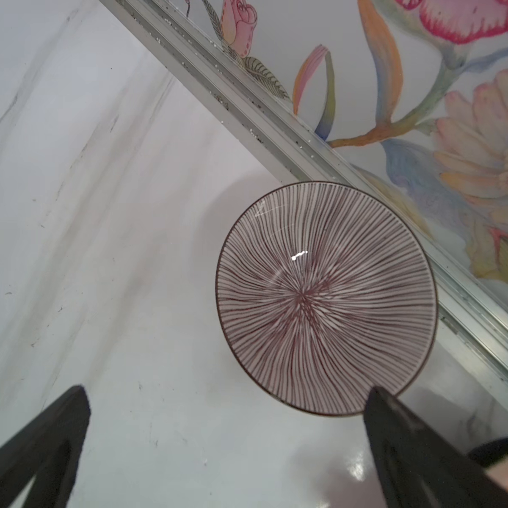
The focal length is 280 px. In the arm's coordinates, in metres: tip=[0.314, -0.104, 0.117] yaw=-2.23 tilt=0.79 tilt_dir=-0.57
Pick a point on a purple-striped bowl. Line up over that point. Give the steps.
Purple-striped bowl: at (327, 299)
Spot straight below the gripper: (235, 370)
Offset right in the picture ≈ 0.062 m
Offset up in the picture ≈ 0.041 m
Picture right, in the arm's axes = (cos(yaw), sin(yaw)) = (cos(-2.23), sin(-2.23)) = (-0.612, -0.790)
Picture up, in the arm's axes = (-sin(yaw), cos(yaw)) = (0.790, -0.612)
Move = offset right × picture right + offset up × picture up = 0.062 × (-0.612, -0.790) + 0.041 × (0.790, -0.612) = (-0.006, -0.074) m
Goal = tip + move = (0.314, -0.104) + (-0.006, -0.074) = (0.308, -0.178) m
Distance to move = √((-0.006)² + (-0.074)²) = 0.074 m
Already lined up (within 0.02 m)? 0.074 ≥ 0.02, so no
